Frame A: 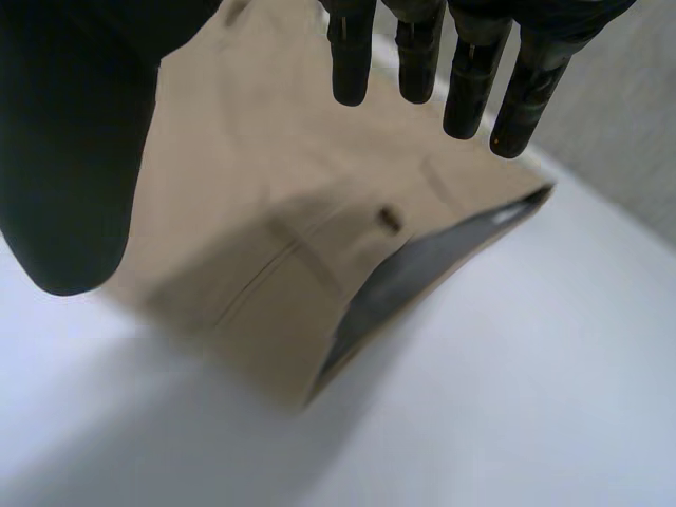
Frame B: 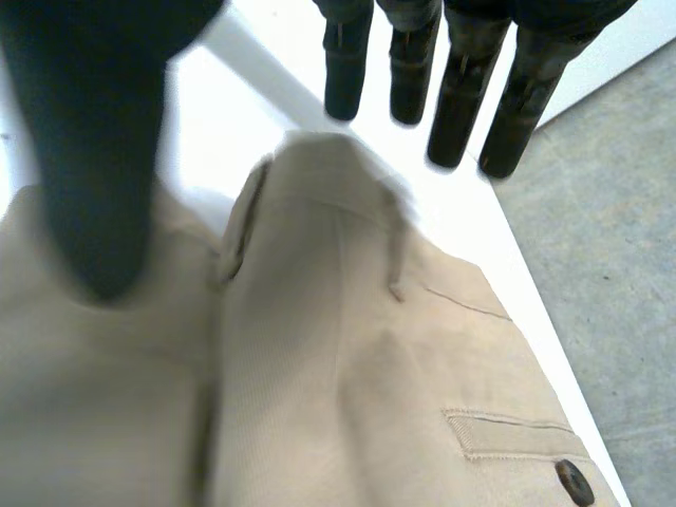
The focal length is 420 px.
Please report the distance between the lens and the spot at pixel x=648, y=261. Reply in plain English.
Somewhere near 600 millimeters.
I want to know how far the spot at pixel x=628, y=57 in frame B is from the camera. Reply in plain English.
Estimated at 740 millimeters.
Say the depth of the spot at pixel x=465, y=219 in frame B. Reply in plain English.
642 millimeters, roughly.
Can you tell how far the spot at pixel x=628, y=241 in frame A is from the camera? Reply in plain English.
511 millimeters, roughly.
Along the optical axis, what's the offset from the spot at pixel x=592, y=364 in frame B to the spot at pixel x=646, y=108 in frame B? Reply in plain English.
The spot at pixel x=646, y=108 in frame B sits 114 millimeters further back.
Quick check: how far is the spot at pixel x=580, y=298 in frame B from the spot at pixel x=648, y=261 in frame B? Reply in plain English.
About 104 millimeters apart.
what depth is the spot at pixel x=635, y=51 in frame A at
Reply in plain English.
The camera is 509 millimeters from the spot at pixel x=635, y=51 in frame A.
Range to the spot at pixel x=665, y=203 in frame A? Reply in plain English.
That's 545 millimeters.
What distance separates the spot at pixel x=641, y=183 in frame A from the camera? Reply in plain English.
About 552 millimeters from the camera.
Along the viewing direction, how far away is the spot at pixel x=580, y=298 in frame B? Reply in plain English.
The spot at pixel x=580, y=298 in frame B sits about 646 millimeters away.
